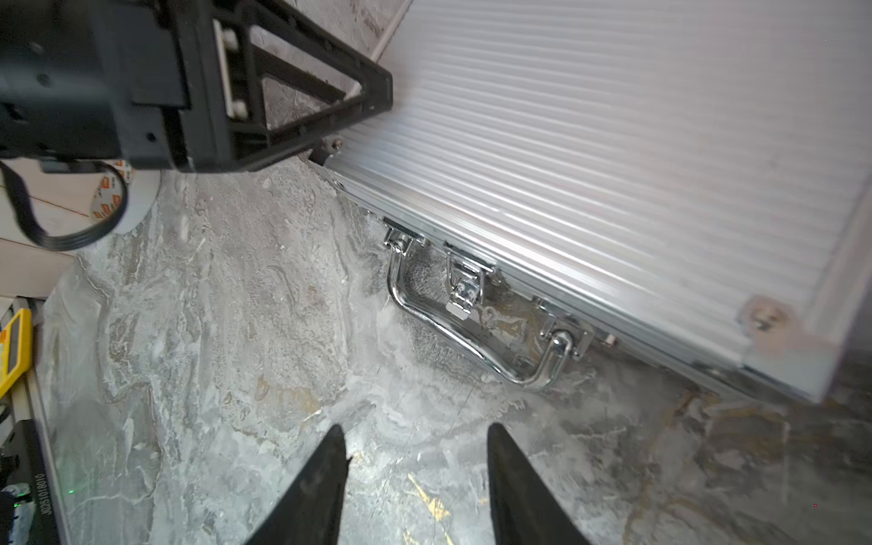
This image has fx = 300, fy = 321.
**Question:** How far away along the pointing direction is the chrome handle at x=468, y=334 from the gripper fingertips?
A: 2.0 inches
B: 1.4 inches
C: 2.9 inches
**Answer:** C

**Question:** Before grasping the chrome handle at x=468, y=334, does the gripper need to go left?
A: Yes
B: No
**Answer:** B

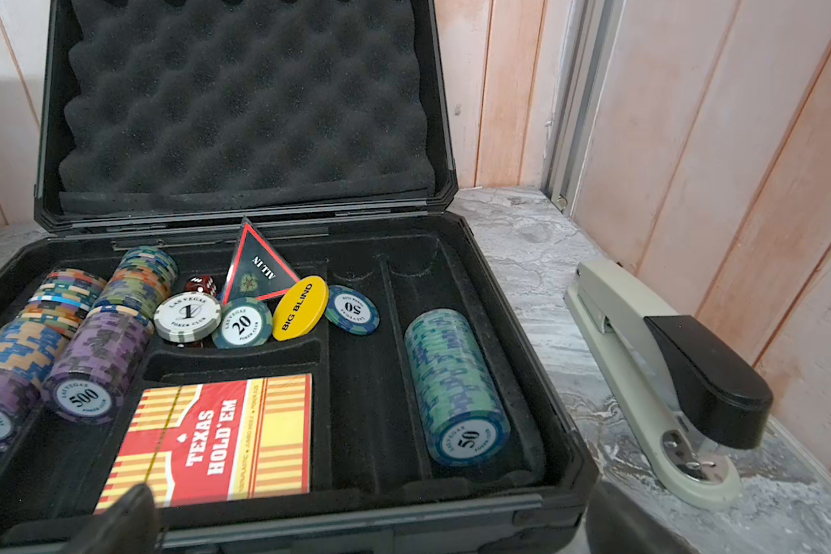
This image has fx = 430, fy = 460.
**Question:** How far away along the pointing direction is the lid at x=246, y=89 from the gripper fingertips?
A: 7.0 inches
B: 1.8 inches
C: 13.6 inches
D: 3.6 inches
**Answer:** C

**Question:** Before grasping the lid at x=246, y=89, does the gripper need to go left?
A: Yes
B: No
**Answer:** A

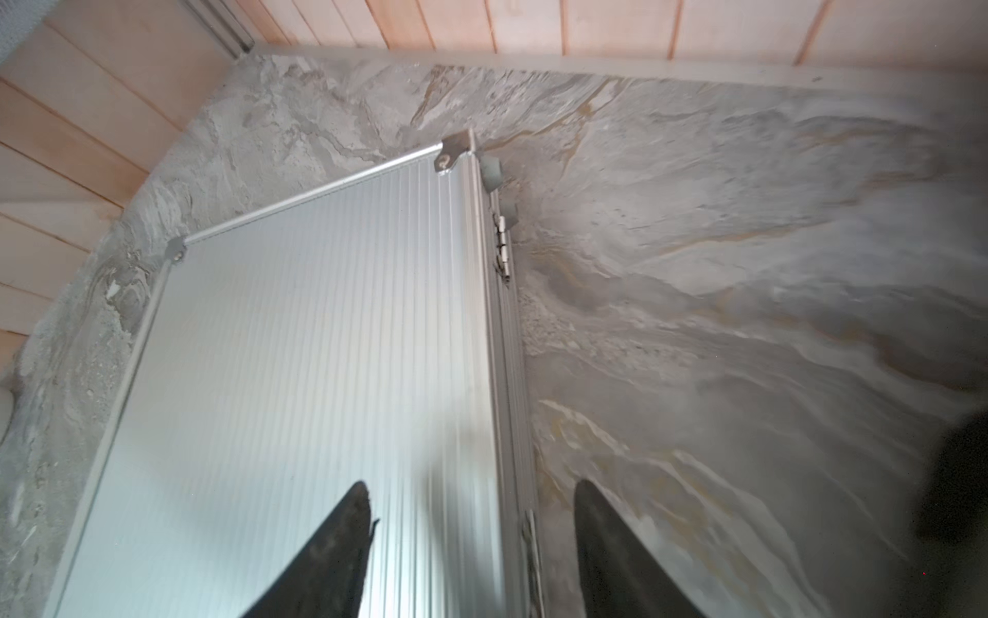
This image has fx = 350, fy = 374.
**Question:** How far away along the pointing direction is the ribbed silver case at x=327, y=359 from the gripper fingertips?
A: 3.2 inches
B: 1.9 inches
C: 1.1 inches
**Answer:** B

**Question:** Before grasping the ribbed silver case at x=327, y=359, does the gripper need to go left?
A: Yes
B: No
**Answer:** A

